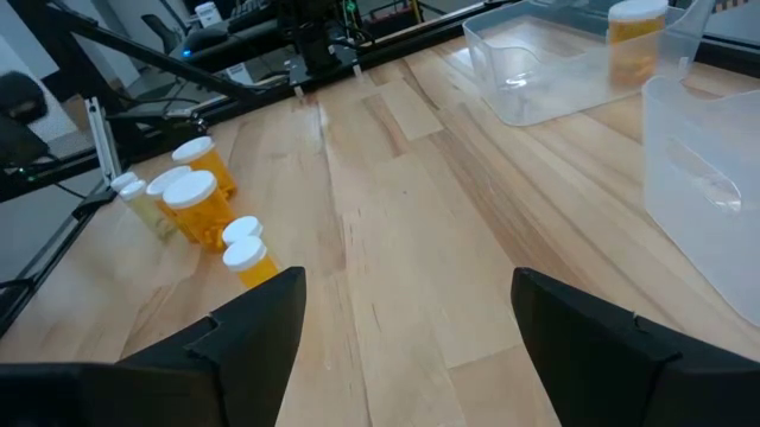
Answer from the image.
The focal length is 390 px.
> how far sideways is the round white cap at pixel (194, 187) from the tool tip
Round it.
Left: 7 inches
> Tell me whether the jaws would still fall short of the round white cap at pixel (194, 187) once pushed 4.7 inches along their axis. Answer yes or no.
Yes
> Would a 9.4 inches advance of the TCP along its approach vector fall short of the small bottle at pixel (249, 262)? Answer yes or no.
No
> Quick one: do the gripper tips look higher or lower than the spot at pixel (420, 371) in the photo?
Higher
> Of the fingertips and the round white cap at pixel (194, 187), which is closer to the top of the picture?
The round white cap at pixel (194, 187)
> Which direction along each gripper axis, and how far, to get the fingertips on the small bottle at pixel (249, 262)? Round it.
Left: 4 inches, down: 2 inches and forward: 5 inches
